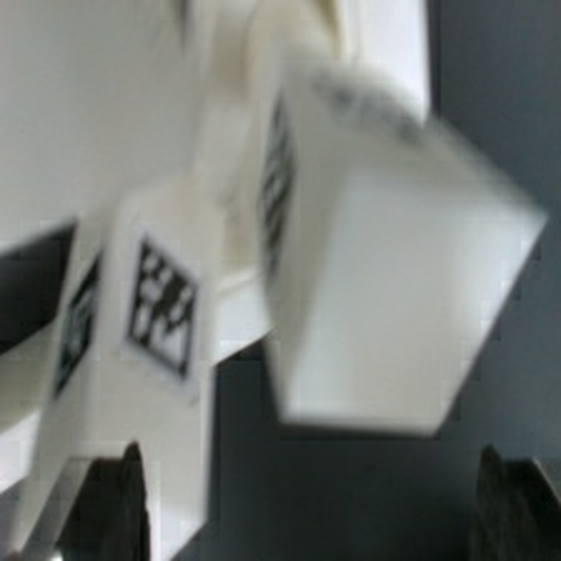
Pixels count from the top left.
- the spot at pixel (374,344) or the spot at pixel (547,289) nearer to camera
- the spot at pixel (374,344)
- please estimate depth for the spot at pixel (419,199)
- roughly 2.4 inches
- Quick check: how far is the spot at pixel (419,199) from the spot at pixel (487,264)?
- roughly 0.7 inches
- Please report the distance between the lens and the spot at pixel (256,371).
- roughly 9.3 inches
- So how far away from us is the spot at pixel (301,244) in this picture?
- roughly 3.0 inches
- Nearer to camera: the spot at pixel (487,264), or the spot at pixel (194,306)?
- the spot at pixel (487,264)
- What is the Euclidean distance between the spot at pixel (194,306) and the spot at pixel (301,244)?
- roughly 2.4 inches
